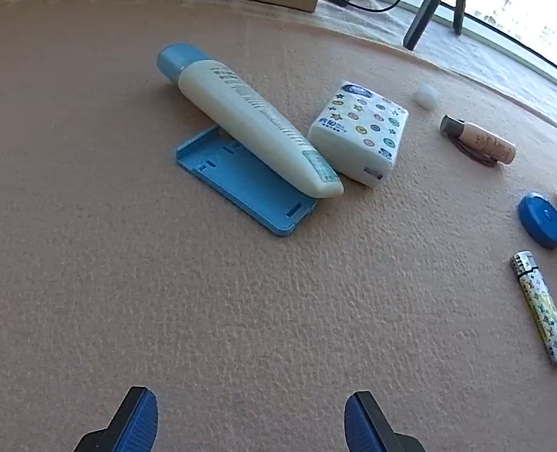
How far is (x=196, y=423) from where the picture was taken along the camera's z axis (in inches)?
5.75

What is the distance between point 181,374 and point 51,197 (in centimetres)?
11.7

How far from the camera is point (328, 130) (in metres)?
0.234

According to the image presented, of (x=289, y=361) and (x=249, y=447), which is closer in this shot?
(x=249, y=447)

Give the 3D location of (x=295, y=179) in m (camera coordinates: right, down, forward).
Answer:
(0.009, -0.024, 0.204)

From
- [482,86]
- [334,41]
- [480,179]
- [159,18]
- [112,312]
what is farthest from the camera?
[482,86]

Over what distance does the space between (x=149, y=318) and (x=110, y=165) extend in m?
0.096

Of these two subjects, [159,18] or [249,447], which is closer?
[249,447]

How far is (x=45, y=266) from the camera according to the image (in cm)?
16.8

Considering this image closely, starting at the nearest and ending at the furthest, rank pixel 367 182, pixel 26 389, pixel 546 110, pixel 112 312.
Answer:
pixel 26 389, pixel 112 312, pixel 367 182, pixel 546 110

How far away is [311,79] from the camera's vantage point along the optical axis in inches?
12.38

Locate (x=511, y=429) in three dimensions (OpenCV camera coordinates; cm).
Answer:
(13.5, 10.8, 17.9)

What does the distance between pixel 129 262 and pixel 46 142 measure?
0.102 metres

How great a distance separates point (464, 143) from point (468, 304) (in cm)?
16.1

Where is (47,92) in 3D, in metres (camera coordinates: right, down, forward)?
(-0.156, -0.099, 0.239)

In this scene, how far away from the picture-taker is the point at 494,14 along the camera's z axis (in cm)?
55.4

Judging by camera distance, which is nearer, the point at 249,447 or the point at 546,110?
the point at 249,447

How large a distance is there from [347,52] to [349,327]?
280 mm

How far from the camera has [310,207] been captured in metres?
0.224

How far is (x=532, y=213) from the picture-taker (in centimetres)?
28.0

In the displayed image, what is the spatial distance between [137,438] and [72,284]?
0.329ft

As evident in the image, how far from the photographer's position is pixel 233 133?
21.9cm

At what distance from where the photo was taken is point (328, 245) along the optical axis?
0.713ft
